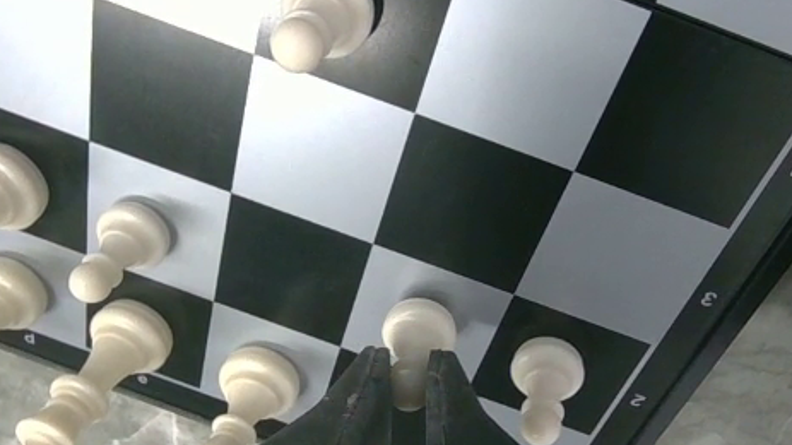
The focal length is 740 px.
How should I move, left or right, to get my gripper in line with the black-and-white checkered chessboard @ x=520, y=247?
Right.
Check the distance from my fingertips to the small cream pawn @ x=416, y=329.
1 cm.
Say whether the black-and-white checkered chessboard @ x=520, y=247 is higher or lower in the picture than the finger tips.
Higher.
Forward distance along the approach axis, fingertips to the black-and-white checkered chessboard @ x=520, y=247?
2 cm.
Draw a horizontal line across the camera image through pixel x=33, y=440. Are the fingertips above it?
Yes.
